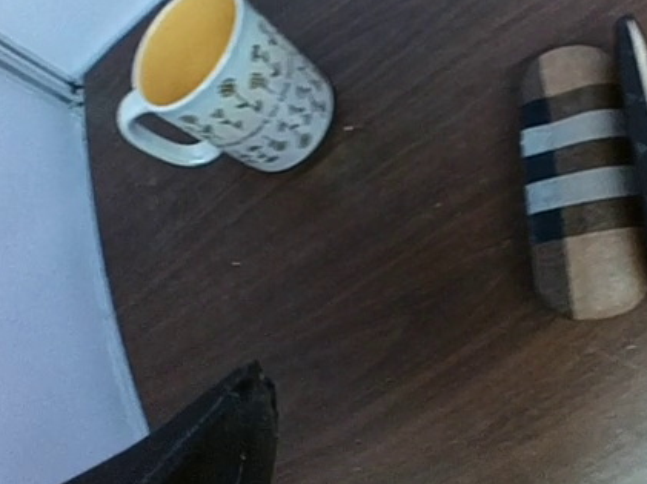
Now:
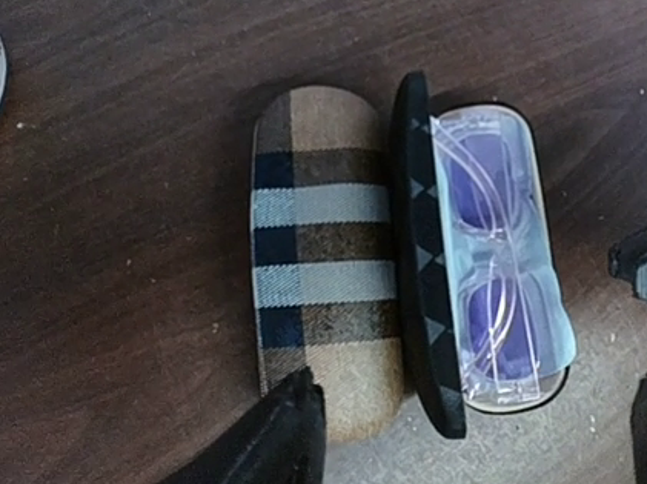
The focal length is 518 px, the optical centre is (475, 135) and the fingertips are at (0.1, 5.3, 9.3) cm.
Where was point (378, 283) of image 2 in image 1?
[619, 183]
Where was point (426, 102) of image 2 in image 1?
[631, 34]
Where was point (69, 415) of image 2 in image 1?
[392, 322]
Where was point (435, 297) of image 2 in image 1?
out of view
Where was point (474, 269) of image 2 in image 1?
out of view
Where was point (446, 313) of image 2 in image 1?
out of view
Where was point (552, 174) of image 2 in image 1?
out of view
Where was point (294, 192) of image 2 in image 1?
[551, 126]
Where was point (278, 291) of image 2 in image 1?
[543, 199]
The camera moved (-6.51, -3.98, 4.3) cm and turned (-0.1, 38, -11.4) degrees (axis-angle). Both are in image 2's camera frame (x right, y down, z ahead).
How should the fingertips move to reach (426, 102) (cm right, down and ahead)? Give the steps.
In image 1: (631, 34)
Lens distortion: too large to triangulate
Estimated depth: about 21.5 cm
Right of the camera = (x - centre x) * depth / focal length = (426 - 475) * 21.5 / 518 = -2.0 cm
Down from the camera = (y - centre y) * depth / focal length = (102 - 135) * 21.5 / 518 = -1.4 cm
Offset = (right, down, depth) - fingertips = (-2.0, -1.4, 21.5) - (0.1, 5.3, 9.3) = (-2.1, -6.7, 12.2) cm
Between the fingers? no
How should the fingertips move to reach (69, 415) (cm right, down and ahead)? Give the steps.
In image 1: (392, 322)
Lens distortion: too large to triangulate
Estimated depth: about 15.6 cm
Right of the camera: about -17.8 cm
Down from the camera: about 12.3 cm
Offset = (right, down, depth) - fingertips = (-17.8, 12.3, 15.6) - (0.1, 5.3, 9.3) = (-17.9, 7.0, 6.3) cm
Between the fingers? no
